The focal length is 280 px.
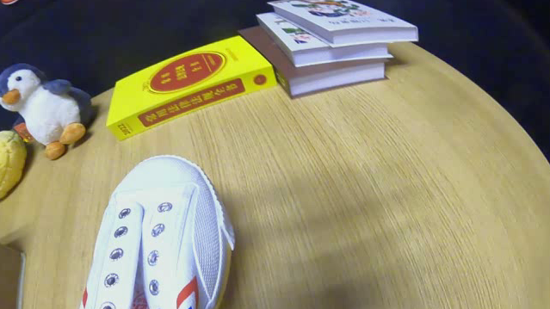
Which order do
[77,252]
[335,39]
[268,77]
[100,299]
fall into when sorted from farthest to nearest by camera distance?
[268,77]
[335,39]
[77,252]
[100,299]

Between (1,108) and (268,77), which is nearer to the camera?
(268,77)

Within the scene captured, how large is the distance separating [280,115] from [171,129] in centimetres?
15.4

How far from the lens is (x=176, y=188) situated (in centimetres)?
16.7

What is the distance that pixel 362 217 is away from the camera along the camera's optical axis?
0.247m

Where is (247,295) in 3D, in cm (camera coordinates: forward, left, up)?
(20.5, 1.7, -13.1)

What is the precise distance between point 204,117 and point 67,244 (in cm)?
27.3

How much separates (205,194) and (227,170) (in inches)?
5.82

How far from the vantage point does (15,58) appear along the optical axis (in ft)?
1.608

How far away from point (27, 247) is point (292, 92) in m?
0.456

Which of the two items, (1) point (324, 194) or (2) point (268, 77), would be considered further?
(2) point (268, 77)

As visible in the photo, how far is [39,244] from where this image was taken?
26.8 centimetres

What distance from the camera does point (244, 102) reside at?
39.9cm

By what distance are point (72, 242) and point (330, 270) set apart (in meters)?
0.302

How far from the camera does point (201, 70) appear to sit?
42.3 cm

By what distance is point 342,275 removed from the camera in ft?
0.687

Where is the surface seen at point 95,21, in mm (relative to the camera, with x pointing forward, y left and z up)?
(513, 372, 401)

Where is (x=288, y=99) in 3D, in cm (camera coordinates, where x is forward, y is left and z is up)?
(38.9, -2.2, 8.8)

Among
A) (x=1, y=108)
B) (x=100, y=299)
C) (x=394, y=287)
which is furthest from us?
(x=1, y=108)

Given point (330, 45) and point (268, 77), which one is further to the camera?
point (268, 77)

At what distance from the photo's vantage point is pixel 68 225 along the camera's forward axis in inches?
11.26

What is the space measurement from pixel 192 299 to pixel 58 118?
45.8cm

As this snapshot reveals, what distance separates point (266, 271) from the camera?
0.220m
